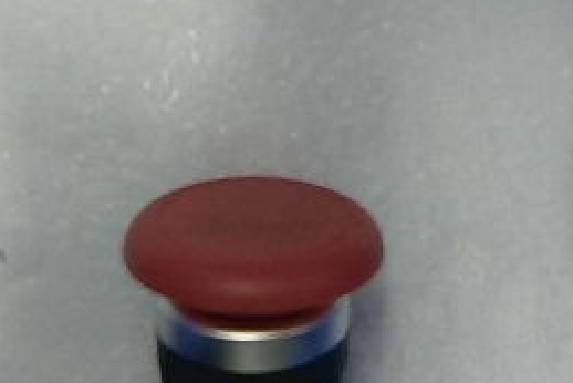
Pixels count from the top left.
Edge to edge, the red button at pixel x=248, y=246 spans 1.5 inches.
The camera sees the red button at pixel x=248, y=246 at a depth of 5.9 inches.
